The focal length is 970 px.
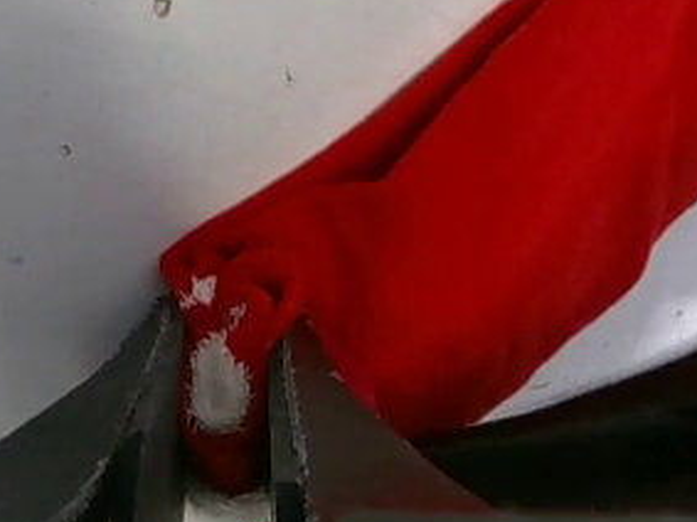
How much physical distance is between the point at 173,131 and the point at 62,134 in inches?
0.66

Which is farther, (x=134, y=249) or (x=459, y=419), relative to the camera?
(x=459, y=419)

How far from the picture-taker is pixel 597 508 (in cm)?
16.5

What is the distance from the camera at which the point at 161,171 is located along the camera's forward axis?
0.452 feet

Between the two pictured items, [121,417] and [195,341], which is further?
[195,341]

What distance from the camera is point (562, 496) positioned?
16.6 cm

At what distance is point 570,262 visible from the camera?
0.18 meters

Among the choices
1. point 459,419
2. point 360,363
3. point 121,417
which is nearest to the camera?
point 121,417

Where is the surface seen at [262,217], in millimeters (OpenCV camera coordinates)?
(-14, -7, 149)

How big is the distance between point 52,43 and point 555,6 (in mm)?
84

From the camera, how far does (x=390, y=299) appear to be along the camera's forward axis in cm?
16.2

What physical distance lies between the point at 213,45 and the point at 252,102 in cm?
1.2

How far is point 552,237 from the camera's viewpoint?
0.581ft

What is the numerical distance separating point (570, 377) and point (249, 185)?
0.388 feet

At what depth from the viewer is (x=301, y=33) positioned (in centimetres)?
14.0

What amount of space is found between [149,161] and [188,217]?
0.042ft

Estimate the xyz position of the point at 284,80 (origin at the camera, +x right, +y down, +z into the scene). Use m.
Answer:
(-0.010, -0.027, 0.142)

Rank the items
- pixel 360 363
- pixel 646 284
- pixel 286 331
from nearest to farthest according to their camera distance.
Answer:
pixel 286 331, pixel 360 363, pixel 646 284

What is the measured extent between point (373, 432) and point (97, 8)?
0.06 m

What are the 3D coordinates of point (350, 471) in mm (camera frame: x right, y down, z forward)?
(0, 18, 84)

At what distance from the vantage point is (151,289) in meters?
0.15

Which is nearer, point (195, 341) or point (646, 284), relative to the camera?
point (195, 341)

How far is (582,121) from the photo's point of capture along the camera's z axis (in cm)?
16.9
